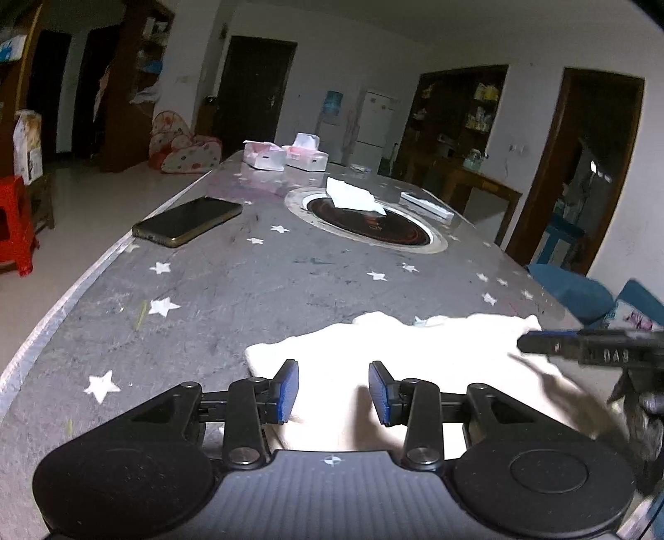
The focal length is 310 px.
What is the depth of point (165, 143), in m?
3.238
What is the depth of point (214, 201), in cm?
42.6
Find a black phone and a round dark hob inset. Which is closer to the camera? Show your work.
Black phone: at (181, 224), depth ~ 33.8 cm
Round dark hob inset: at (393, 227), depth ~ 56.9 cm
Compare the depths: 33.8 < 56.9
Closer: black phone
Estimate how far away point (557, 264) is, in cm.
281.5
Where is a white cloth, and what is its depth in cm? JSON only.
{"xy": [347, 413], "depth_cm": 15.9}
